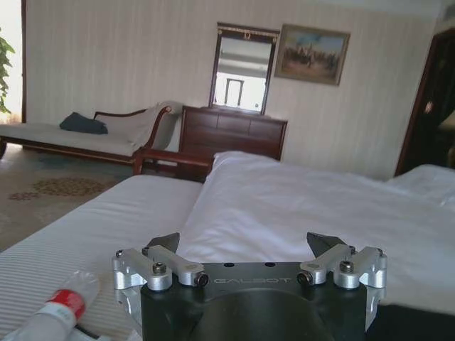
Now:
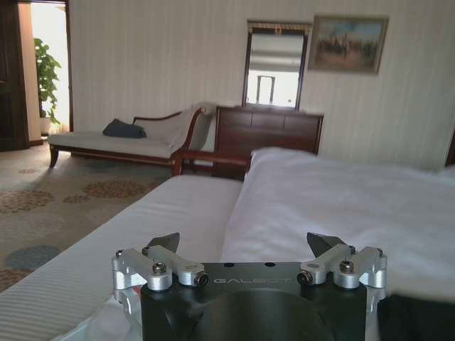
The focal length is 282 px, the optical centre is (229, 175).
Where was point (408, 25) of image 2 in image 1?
[367, 43]
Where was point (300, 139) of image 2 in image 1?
[264, 144]
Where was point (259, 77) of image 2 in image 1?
[228, 79]
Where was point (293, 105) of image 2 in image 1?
[259, 109]
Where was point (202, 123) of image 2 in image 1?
[167, 123]
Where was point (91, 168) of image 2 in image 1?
[44, 163]
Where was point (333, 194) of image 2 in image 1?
[289, 199]
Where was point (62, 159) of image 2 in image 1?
[12, 152]
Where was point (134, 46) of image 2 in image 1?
[98, 37]
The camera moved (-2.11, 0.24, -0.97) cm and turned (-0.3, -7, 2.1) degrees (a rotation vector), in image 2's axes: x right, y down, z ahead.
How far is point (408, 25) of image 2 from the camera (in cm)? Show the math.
Same point in image 1: (367, 43)
Lens distortion: small
Without the rotation = (367, 43) rotated by (0.3, 7, -2.1) degrees = (408, 26)
Disparity in y = 26 - 25 = 1 px, too small to triangulate
Estimated depth ≈ 308.1 cm
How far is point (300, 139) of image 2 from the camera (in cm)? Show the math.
Same point in image 1: (264, 144)
Lens distortion: small
Without the rotation = (264, 144) rotated by (0.3, 7, -2.1) degrees = (298, 140)
Disparity in x = 298 - 300 = -2 px, too small to triangulate
Estimated depth ≈ 304.9 cm
